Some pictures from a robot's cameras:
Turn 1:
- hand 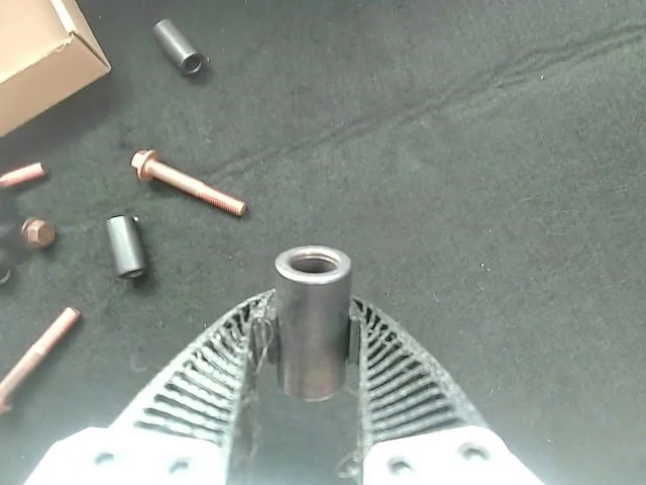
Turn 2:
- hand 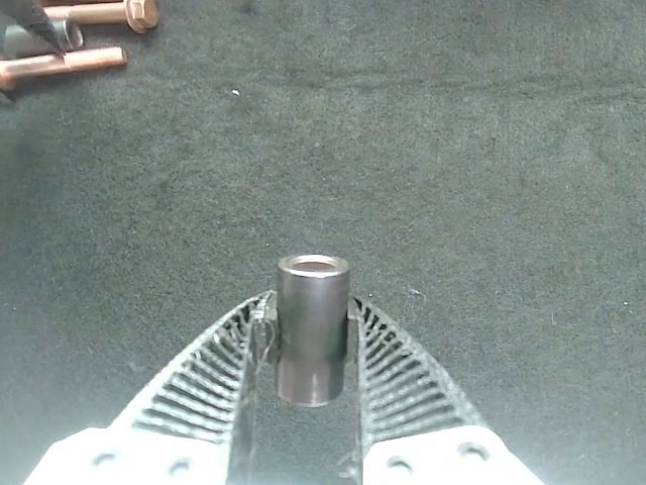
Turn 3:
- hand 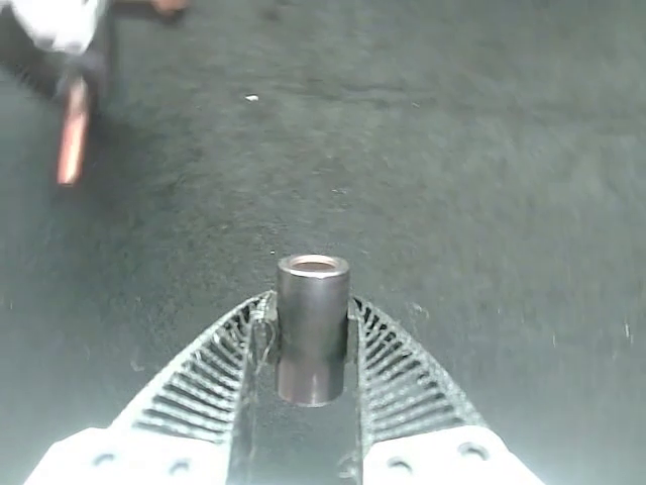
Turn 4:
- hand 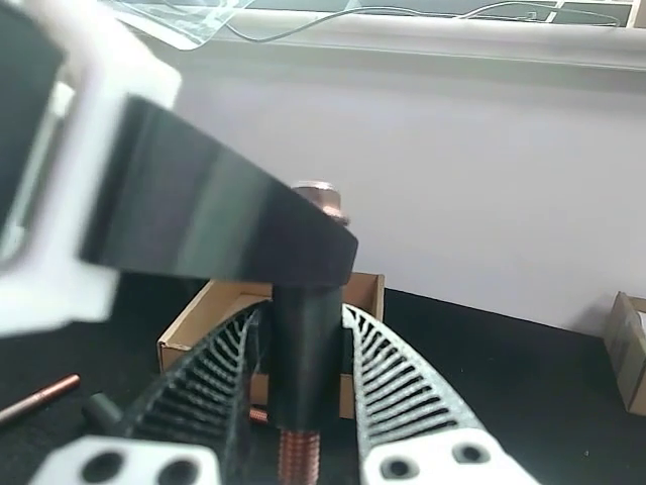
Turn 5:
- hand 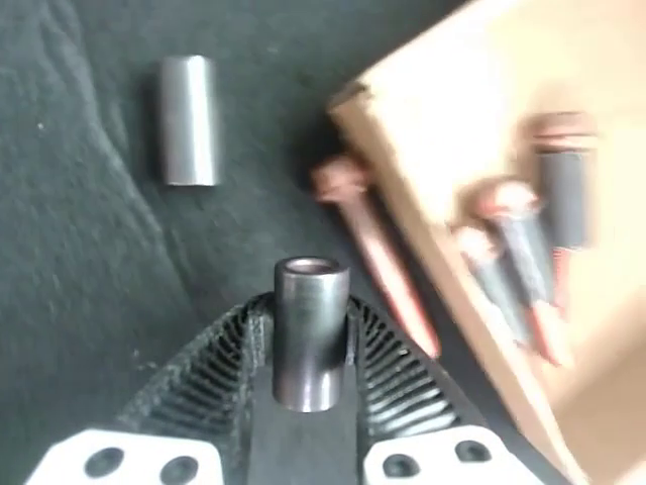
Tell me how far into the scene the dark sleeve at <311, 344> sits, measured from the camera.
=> 11.9 cm
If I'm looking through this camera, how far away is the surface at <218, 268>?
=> 17.4 cm
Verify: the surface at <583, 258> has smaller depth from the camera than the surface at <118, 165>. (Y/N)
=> N
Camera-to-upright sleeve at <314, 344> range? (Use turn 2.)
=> 11.6 cm
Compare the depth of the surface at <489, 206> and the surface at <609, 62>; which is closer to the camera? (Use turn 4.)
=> the surface at <609, 62>
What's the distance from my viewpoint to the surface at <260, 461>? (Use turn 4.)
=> 30.4 cm
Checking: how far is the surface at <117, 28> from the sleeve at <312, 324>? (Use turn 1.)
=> 31.0 cm
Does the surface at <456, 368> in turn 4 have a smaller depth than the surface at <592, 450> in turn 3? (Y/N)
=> N
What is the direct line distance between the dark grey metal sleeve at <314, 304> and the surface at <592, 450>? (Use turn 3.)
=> 15.9 cm
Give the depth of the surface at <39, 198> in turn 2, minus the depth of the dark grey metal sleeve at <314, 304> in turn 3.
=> 14.0 cm
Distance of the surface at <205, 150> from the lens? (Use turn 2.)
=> 24.8 cm
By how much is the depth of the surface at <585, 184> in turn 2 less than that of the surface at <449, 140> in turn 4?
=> 23.0 cm
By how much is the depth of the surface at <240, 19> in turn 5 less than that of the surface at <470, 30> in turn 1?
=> 12.3 cm
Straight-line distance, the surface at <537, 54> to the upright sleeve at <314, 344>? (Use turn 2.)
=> 20.4 cm
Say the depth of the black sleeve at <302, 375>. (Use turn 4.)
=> 12.3 cm
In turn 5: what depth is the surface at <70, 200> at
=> 15.7 cm
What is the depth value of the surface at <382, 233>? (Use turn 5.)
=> 18.8 cm
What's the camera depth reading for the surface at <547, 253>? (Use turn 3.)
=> 21.6 cm
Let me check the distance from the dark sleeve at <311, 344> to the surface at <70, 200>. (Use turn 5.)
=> 10.0 cm
